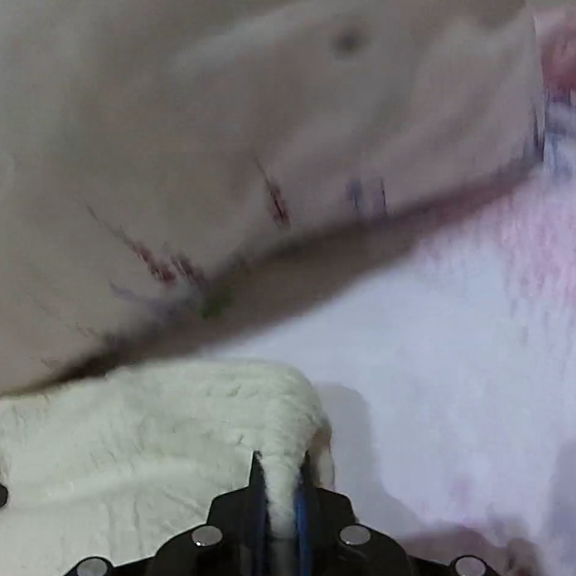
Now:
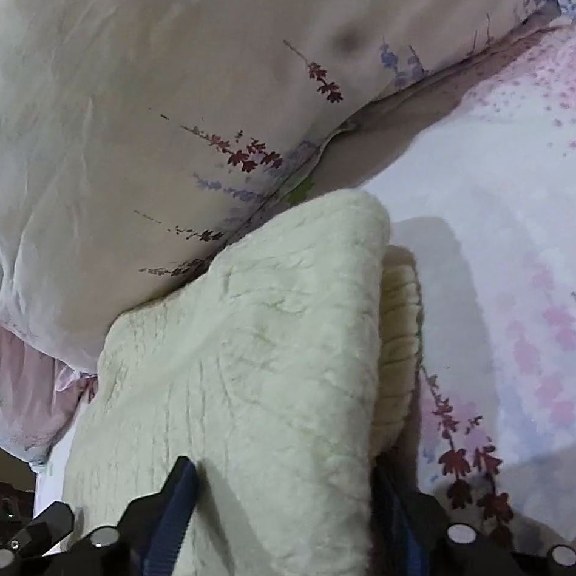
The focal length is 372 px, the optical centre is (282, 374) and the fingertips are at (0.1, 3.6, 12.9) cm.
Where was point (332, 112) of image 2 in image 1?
[274, 233]
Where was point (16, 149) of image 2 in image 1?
out of view
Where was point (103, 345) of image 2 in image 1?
out of view
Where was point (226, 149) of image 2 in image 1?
[147, 257]
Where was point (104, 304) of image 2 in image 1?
out of view
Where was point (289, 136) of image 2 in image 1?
[220, 253]
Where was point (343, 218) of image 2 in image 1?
[279, 409]
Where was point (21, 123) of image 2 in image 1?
out of view
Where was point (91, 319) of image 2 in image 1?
out of view
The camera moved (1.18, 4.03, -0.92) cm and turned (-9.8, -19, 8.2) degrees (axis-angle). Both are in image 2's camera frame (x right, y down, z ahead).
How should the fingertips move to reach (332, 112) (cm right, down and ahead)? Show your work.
In image 1: (274, 233)
Lens distortion: too large to triangulate
Depth by eye ≈ 15.8 cm
Right of the camera ≈ 2.6 cm
Down from the camera ≈ -13.7 cm
Offset = (right, down, depth) − fingertips = (2.6, -13.7, 15.8) − (0.1, 3.6, 12.9) = (2.5, -17.3, 2.9) cm
Between the fingers? no
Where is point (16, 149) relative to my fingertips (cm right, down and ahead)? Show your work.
In image 1: out of view, so can't triangulate
Depth by eye ≈ 12.5 cm
Right of the camera ≈ -13.4 cm
Down from the camera ≈ -11.4 cm
Offset = (right, down, depth) − fingertips = (-13.4, -11.4, 12.5) − (0.1, 3.6, 12.9) = (-13.5, -15.0, -0.4) cm
Between the fingers? no
